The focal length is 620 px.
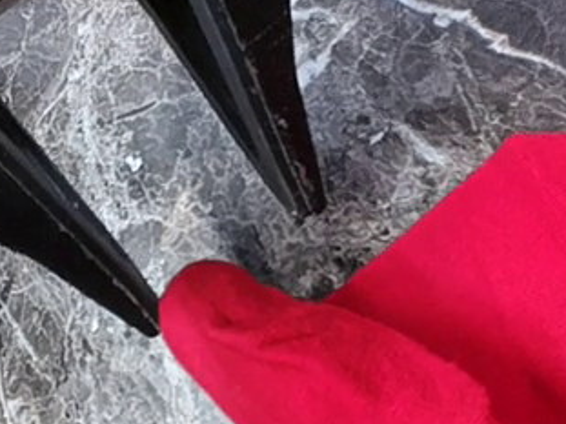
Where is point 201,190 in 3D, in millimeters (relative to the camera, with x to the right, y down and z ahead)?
(-18, -5, 138)

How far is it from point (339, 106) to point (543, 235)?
1.99 inches

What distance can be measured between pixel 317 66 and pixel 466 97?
1.31 inches

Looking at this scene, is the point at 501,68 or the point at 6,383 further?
the point at 6,383

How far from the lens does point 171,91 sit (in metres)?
0.150

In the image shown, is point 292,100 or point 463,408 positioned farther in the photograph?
point 292,100

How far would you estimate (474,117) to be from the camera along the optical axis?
0.112m

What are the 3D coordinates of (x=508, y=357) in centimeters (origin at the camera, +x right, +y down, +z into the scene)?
(3.5, 2.1, 9.0)

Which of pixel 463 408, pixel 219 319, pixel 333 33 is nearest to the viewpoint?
pixel 463 408

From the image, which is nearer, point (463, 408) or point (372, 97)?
point (463, 408)

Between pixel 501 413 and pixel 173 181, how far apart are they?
8.9cm

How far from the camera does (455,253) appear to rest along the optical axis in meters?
0.101

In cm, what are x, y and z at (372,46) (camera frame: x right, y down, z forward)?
(1.9, -3.4, 12.6)

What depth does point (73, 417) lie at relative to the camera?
14.1cm

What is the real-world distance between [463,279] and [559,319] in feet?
0.057

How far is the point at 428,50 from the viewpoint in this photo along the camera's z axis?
0.119 metres

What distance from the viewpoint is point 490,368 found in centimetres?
9.0

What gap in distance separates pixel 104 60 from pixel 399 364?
0.121 metres

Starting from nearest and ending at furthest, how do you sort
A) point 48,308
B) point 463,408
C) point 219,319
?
point 463,408 < point 219,319 < point 48,308

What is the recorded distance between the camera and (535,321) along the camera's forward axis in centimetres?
8.9

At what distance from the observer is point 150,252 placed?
5.57 inches

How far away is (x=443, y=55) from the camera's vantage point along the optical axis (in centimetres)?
11.7

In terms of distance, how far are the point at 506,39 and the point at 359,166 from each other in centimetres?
3.8
